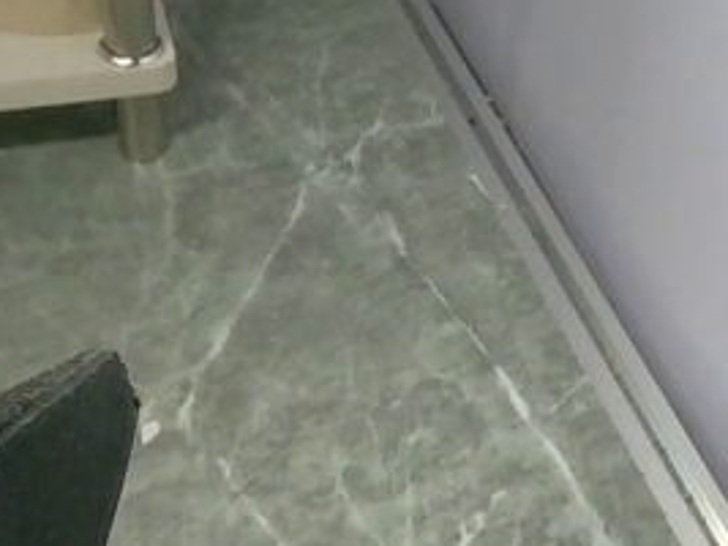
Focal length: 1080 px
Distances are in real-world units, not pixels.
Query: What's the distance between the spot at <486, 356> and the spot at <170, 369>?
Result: 143 millimeters
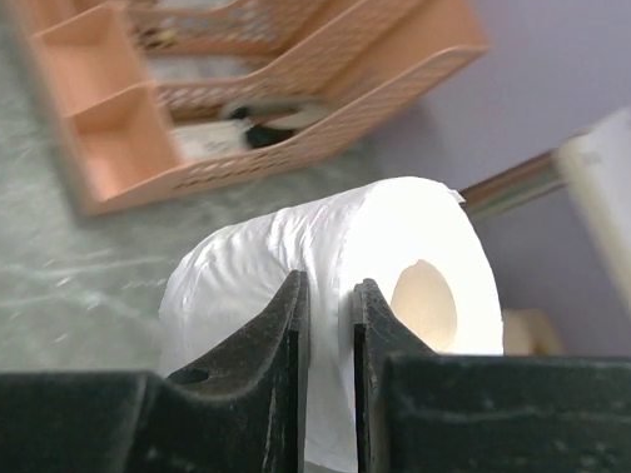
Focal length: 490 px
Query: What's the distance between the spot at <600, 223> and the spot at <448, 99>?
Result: 363 millimeters
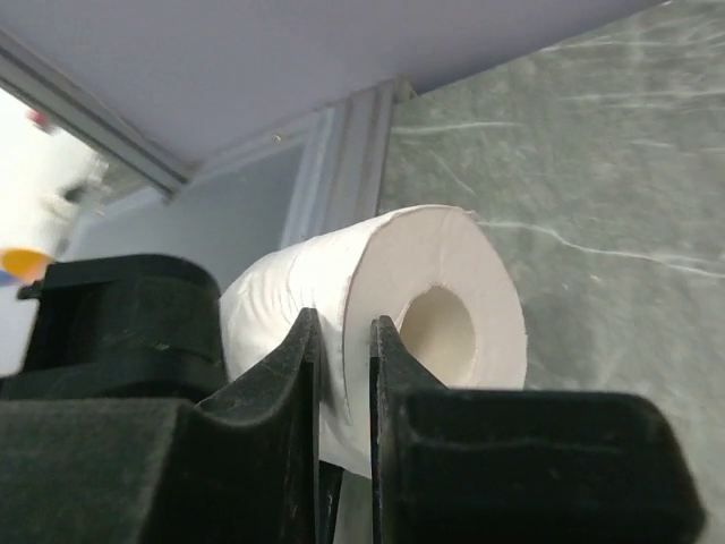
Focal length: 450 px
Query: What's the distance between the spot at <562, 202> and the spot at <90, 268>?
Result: 240 millimeters
